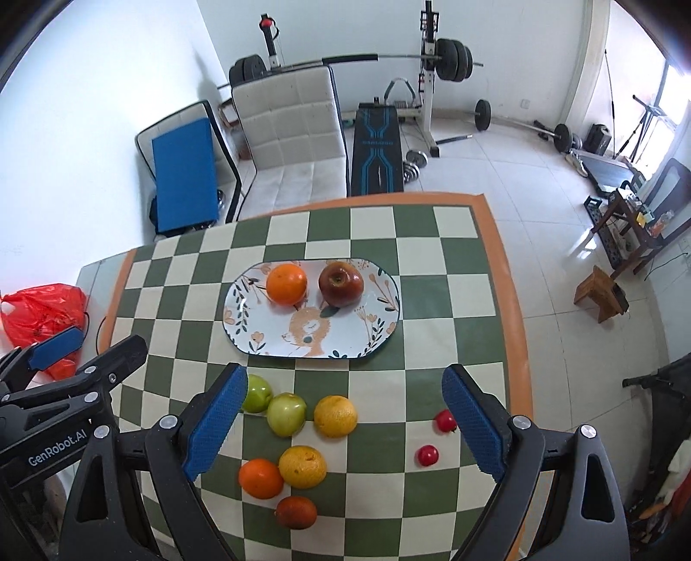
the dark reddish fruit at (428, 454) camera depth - 0.30 meters.
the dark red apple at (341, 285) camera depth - 0.37 meters.
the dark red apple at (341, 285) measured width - 0.06 meters.
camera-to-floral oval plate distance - 0.41 meters.
